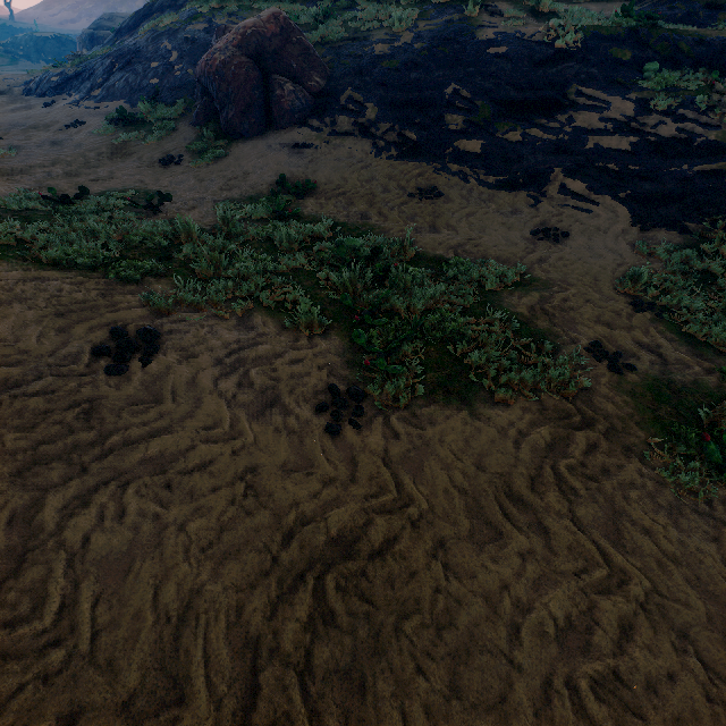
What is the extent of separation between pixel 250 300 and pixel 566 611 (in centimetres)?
425

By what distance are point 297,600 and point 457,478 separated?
1370mm

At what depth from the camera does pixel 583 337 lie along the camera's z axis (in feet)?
14.6

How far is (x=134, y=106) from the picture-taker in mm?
12914

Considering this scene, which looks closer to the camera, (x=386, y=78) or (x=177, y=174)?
(x=177, y=174)

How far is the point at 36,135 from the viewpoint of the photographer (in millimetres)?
11742

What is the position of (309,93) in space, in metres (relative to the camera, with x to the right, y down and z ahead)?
(-1.64, -8.20, 11.05)

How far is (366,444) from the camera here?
2949 mm

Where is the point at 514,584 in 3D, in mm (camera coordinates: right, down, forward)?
(916, 1341, 2195)

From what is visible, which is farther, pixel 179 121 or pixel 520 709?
pixel 179 121

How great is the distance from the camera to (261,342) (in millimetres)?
3889

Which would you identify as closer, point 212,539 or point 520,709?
point 520,709

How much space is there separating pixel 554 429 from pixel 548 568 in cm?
127

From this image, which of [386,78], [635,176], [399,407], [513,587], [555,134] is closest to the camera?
[513,587]

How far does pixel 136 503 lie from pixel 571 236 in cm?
756

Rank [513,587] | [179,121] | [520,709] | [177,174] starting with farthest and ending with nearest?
1. [179,121]
2. [177,174]
3. [513,587]
4. [520,709]

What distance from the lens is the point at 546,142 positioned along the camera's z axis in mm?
8289

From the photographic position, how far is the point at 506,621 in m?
2.06

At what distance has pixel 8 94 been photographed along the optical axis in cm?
1873

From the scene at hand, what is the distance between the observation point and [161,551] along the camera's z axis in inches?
83.6

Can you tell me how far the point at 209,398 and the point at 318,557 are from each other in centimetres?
160

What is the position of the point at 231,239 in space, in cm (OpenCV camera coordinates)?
(-218, -204, 603)

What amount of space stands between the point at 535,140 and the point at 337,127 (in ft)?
17.0
